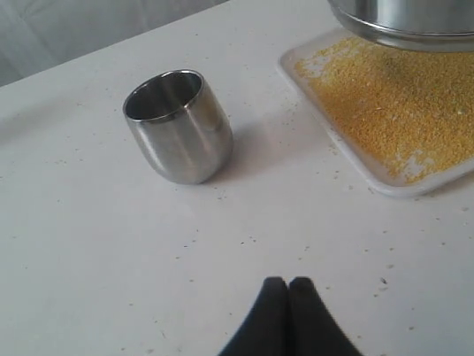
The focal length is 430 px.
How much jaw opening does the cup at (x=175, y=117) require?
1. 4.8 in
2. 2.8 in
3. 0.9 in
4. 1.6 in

2

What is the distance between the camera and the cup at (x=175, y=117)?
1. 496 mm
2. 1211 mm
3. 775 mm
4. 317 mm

4

